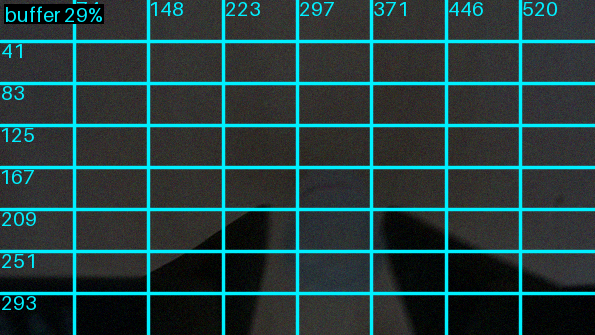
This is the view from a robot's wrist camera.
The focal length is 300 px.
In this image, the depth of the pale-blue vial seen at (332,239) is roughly 10 centimetres.
